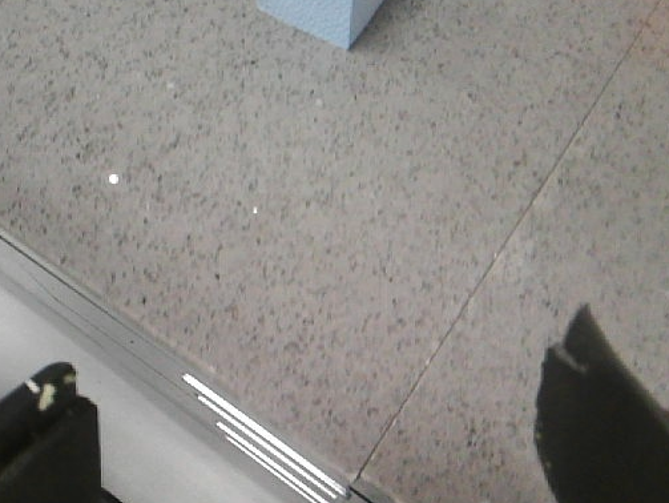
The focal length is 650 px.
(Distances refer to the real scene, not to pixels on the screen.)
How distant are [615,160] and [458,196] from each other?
84mm

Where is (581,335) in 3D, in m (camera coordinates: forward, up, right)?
(0.209, -0.026, 0.076)

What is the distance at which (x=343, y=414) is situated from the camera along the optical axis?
284mm

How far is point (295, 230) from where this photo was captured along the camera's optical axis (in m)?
0.317

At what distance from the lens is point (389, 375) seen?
29.2cm

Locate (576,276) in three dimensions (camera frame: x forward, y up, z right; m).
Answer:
(0.315, -0.011, 0.113)

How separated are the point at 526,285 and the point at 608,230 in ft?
0.171

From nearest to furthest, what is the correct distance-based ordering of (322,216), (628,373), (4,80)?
1. (628,373)
2. (322,216)
3. (4,80)

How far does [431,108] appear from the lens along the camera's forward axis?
0.350m

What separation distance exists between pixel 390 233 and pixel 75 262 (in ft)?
0.495

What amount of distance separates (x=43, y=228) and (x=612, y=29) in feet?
1.067

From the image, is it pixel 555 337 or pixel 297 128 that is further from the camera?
pixel 297 128

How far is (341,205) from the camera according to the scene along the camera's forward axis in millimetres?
324

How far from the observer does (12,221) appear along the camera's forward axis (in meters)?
0.311

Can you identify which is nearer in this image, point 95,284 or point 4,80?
point 95,284

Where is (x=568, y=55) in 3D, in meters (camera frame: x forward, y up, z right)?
(0.369, 0.109, 0.129)

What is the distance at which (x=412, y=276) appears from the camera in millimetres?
311

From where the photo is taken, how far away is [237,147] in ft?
1.097

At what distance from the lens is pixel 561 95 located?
0.358m

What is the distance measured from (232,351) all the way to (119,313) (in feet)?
0.187

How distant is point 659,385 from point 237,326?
7.31 inches

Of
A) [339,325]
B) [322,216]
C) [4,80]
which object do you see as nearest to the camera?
[339,325]

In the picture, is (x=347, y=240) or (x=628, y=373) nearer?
(x=628, y=373)
